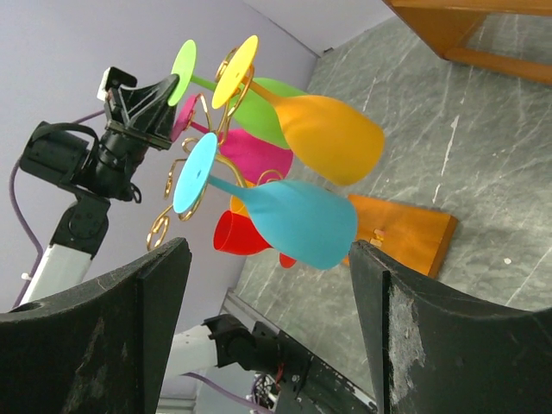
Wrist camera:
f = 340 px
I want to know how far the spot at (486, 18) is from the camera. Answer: Roughly 20.9 inches.
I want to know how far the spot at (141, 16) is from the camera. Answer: Roughly 30.0 inches.
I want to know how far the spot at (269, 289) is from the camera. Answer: Roughly 30.0 inches.
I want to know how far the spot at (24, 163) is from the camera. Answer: Roughly 16.3 inches.
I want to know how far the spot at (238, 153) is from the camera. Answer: Roughly 19.3 inches.
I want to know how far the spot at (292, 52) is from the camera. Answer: Roughly 38.0 inches.
